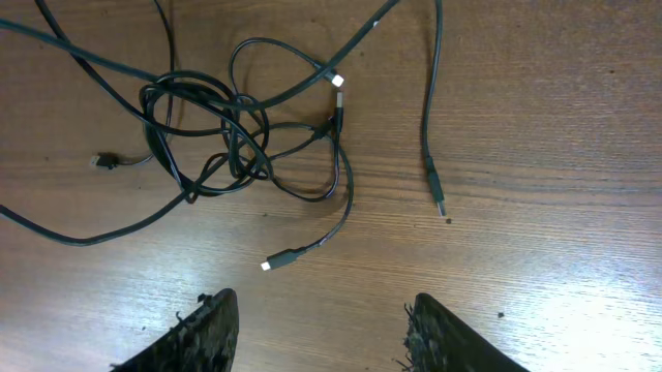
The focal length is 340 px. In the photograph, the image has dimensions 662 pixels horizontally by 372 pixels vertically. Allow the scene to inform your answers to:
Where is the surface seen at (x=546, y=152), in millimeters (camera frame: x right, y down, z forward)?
(167, -25, 255)

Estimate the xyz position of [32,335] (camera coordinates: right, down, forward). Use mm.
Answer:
(-411, 209, 463)

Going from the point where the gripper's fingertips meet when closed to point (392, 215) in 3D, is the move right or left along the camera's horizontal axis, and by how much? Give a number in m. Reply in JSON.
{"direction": "right", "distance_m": 0.057}

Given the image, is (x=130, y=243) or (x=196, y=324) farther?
(x=130, y=243)

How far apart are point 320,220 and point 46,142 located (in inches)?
13.54

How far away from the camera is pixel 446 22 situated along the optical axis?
0.258 m

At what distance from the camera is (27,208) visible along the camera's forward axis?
42.0 cm

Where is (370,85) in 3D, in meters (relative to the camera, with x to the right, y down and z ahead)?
(0.036, -0.084, 0.281)

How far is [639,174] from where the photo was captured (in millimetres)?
242

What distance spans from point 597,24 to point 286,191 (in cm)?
27.1

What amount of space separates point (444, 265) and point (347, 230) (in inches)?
3.55

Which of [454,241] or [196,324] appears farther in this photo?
[454,241]

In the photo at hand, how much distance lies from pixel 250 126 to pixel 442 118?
0.172m

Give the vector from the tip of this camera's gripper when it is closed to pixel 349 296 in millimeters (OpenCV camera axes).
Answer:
(20, 72, 227)

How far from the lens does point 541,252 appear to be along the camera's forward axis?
10.58 inches

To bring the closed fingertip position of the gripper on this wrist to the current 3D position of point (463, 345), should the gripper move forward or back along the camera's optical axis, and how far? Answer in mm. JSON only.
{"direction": "back", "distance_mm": 31}

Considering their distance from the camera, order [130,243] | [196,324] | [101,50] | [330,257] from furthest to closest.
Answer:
[130,243]
[101,50]
[330,257]
[196,324]

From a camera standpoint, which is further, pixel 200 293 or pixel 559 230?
pixel 200 293

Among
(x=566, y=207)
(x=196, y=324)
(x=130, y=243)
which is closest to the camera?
(x=196, y=324)

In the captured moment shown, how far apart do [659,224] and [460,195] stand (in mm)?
138

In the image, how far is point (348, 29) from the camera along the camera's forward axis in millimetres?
278

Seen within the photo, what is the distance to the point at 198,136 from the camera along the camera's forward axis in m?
0.333

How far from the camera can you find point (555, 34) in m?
0.240

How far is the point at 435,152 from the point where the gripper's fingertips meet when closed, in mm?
212

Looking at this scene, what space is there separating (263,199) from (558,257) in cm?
25.9

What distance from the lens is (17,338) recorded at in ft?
1.551

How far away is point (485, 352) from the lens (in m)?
0.061
